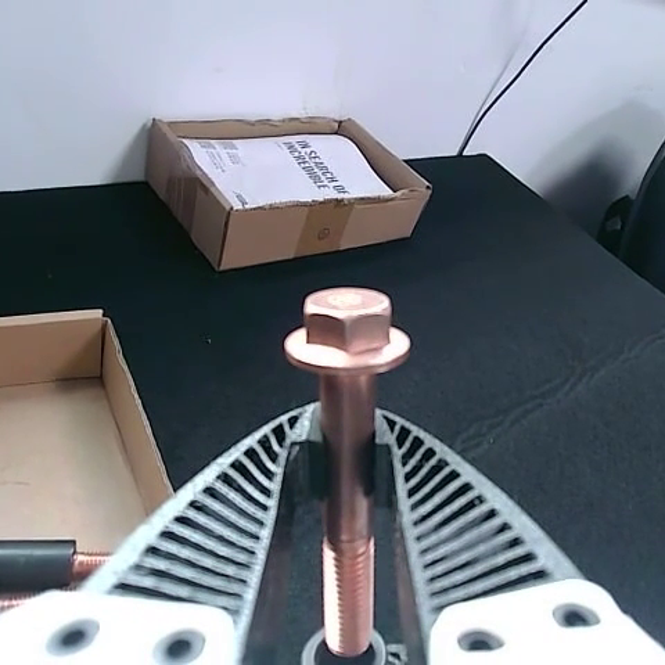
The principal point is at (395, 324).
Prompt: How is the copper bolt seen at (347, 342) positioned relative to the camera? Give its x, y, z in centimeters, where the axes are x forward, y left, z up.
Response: 10.8, 0.9, -0.3

